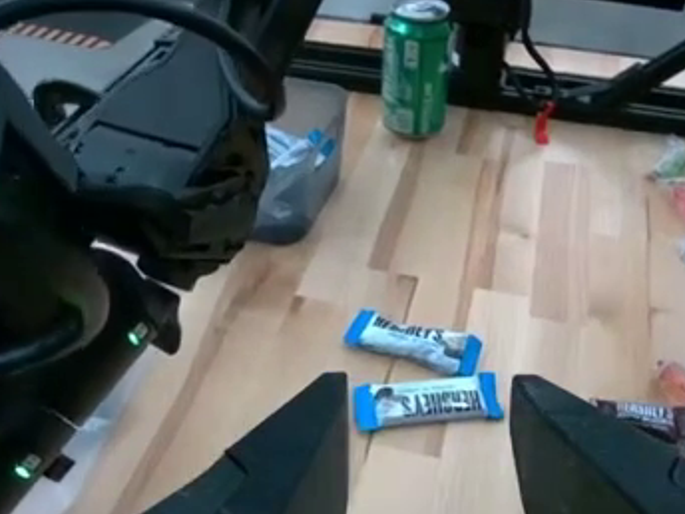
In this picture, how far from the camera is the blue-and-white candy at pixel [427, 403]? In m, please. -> approximately 0.405 m
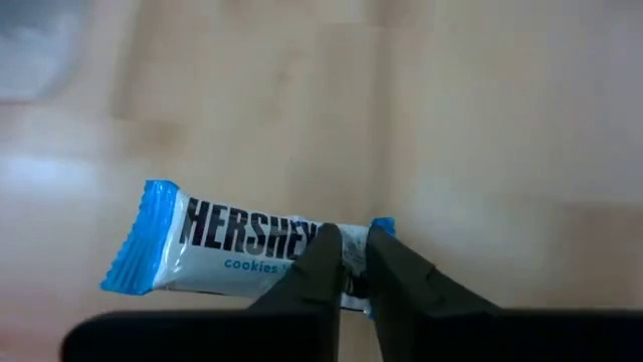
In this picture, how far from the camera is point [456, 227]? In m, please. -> approximately 0.096 m
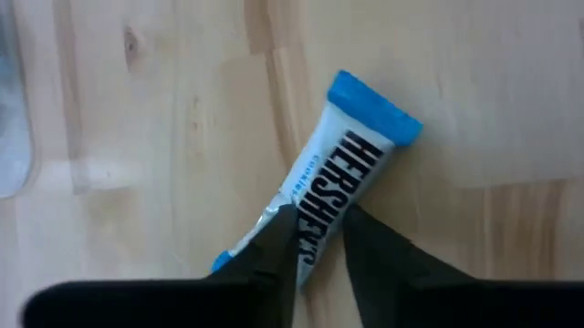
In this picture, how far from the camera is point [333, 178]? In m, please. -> approximately 0.094 m
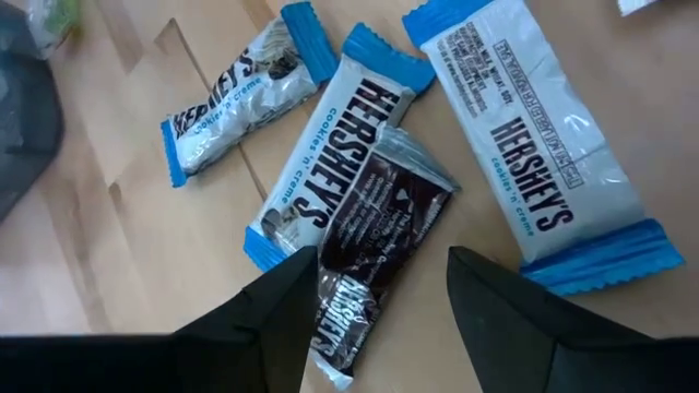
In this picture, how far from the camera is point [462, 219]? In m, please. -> approximately 0.108 m
